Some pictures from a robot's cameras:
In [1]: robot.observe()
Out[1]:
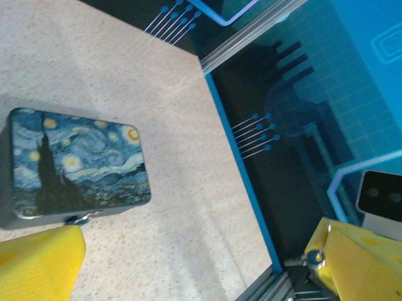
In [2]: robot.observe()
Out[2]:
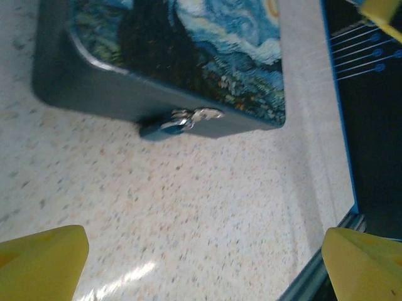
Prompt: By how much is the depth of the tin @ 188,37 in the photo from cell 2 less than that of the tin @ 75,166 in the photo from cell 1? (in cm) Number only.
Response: 16.6

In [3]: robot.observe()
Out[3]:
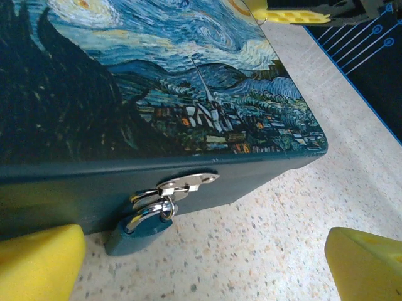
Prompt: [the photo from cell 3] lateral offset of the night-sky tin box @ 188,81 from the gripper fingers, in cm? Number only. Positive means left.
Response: 0.6

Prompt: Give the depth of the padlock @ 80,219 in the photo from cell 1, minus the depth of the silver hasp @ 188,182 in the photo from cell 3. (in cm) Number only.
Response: 23.4

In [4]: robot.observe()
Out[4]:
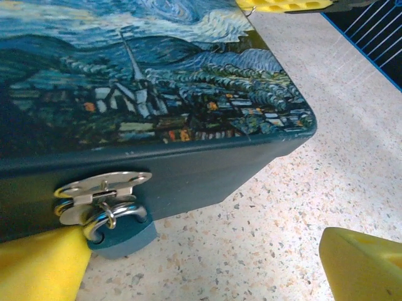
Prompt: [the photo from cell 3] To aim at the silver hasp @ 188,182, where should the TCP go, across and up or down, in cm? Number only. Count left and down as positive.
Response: 0.5, -2.6

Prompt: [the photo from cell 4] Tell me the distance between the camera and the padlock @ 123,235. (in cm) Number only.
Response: 9.0

